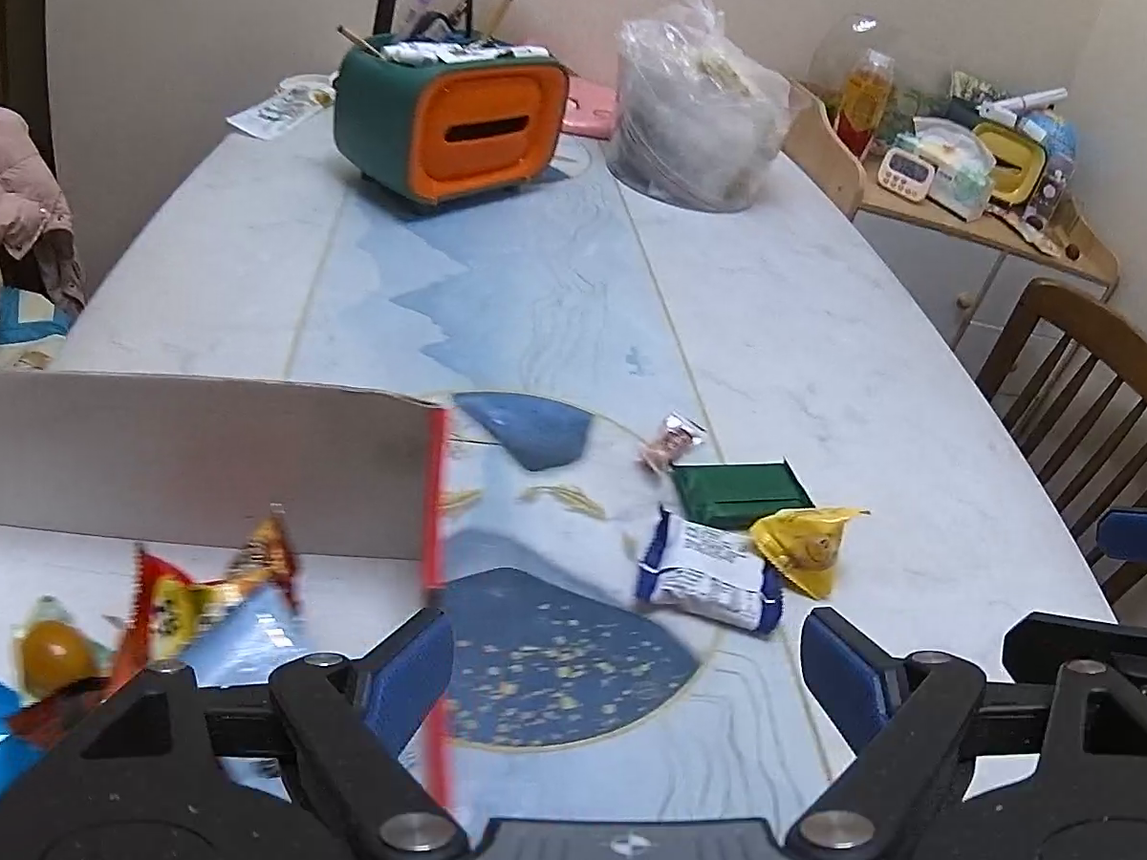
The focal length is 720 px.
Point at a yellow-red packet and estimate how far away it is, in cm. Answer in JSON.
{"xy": [797, 539], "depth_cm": 39.5}
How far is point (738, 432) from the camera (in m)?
0.503
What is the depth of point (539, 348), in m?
0.519
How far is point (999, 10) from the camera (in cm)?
98.4
